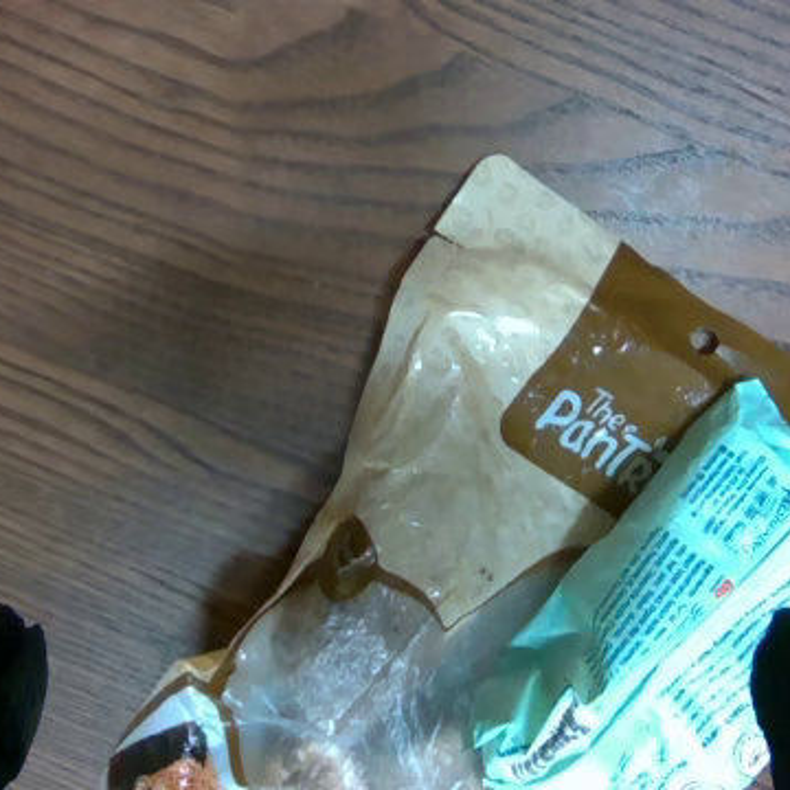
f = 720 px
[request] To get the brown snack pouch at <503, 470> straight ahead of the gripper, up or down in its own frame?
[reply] down
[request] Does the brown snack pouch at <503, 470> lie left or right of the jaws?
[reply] right
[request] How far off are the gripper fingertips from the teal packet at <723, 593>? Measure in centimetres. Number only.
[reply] 11.6
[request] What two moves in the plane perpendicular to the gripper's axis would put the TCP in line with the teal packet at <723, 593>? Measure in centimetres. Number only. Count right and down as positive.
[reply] [8.6, 4.7]
